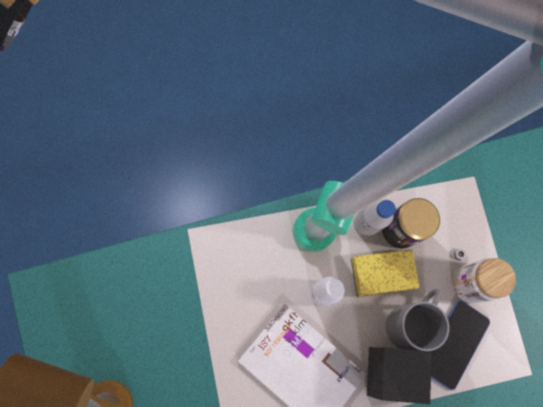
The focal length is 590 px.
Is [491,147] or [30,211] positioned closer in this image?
[491,147]

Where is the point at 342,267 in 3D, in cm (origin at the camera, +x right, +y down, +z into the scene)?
(13.2, 11.9, 109.1)

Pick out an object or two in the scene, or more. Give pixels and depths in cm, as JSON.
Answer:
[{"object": "book", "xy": [300, 364], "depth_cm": 103.1}, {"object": "box", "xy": [399, 375], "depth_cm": 96.7}, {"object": "sponge", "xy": [384, 273], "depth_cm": 106.7}, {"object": "bottle", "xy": [374, 218], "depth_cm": 101.1}]

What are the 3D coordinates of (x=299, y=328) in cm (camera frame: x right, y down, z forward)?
(5.1, 22.3, 104.5)

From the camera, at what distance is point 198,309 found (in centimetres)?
104.3

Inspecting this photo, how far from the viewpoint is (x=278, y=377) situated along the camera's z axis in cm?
102.2

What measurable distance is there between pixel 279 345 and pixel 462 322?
34.4 cm

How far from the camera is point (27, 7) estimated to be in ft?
2.460

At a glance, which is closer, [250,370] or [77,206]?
[250,370]

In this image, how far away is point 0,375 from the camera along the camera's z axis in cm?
47.1

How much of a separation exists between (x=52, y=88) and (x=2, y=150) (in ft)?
0.821

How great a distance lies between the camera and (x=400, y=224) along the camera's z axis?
1.011 metres

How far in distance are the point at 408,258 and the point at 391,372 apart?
21.7 cm

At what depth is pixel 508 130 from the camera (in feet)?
6.687

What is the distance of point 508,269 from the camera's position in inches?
39.93

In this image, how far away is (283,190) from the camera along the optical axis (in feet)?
6.218

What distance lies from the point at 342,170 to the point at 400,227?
3.057ft

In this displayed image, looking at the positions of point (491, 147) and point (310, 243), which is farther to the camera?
point (491, 147)
